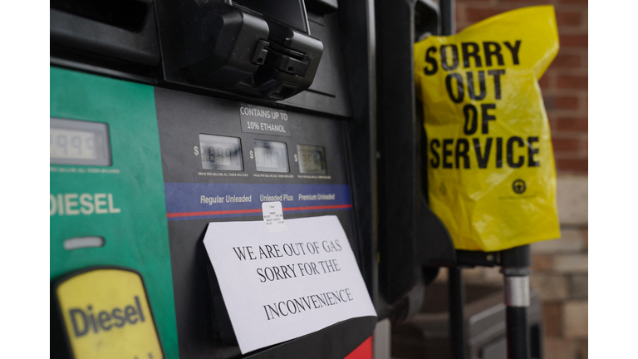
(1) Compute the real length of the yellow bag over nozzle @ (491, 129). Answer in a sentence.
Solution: I make the yellow bag over nozzle @ (491, 129) about 46.5 cm.
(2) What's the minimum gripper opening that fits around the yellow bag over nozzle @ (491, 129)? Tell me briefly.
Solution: 24.4 cm wide.
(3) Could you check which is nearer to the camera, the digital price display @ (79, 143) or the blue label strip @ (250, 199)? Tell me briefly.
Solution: Closer: the digital price display
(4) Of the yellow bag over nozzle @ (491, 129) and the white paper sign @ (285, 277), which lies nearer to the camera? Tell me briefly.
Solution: Closer: the white paper sign
